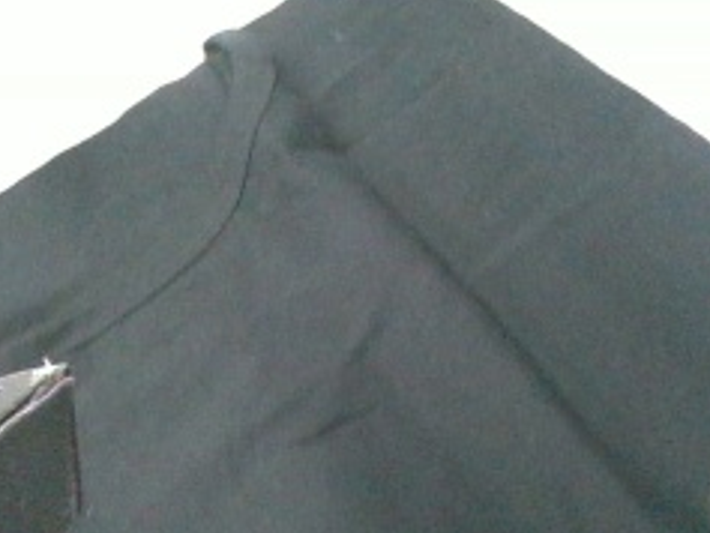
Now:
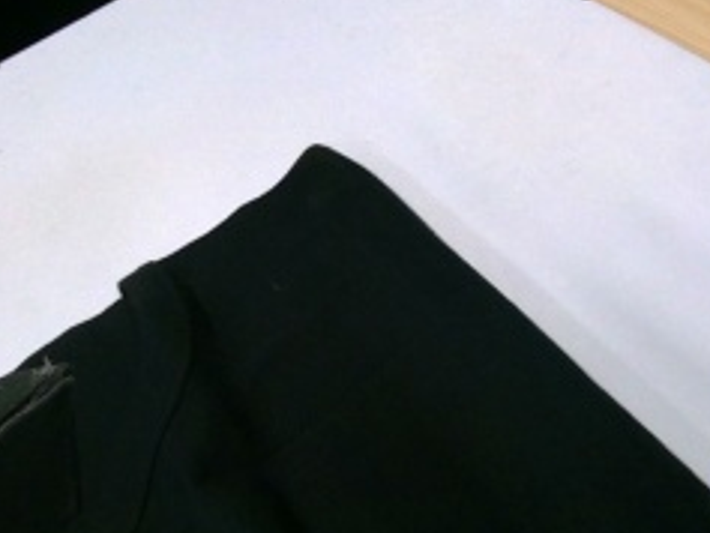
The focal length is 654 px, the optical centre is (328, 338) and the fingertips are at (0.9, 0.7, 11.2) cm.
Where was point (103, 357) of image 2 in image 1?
[194, 98]
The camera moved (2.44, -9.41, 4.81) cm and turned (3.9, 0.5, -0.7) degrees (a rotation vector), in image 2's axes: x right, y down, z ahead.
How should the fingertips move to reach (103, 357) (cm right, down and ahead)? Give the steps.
Match in image 1: (194, 98)
Lens distortion: small
Corrected for the turn = (194, 98) rotated by (-3.9, -0.5, 0.7) degrees = (194, 145)
Disparity in y = 145 - 357 = -212 px
Pixels from centre = 145 - 338 = -193 px
Depth = (focal length * move down - pixels from centre * move ahead) / disparity = (654 * (-9.41) - (-193) * 4.81) / (-212) = (-6154.14 - (-928.33)) / (-212) = -5225.81 / (-212) = 24.7 cm
Right of the camera = (x - centre x) * depth / focal length = (103 - 328) * 24.7 / 654 = -8.5 cm
Down from the camera = (y - centre y) * depth / focal length = (357 - 338) * 24.7 / 654 = 0.7 cm
Offset = (right, down, depth) - fingertips = (-8.5, 0.7, 24.7) - (0.9, 0.7, 11.2) = (-9.4, 0.0, 13.5) cm
Between the fingers? no
